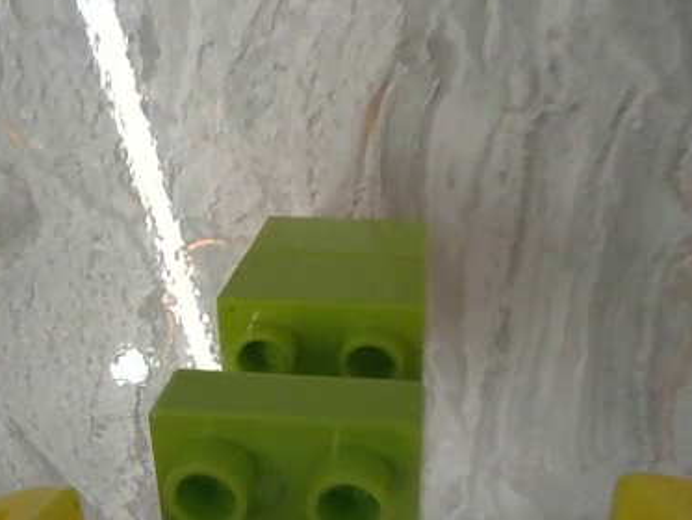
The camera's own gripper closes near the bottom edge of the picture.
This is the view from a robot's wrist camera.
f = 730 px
### Looking at the wrist camera feed, what's the up/down separation between the green toy block located at (294,498) and the gripper's pointing line? Reply in plain English.
About 0.01 m up.

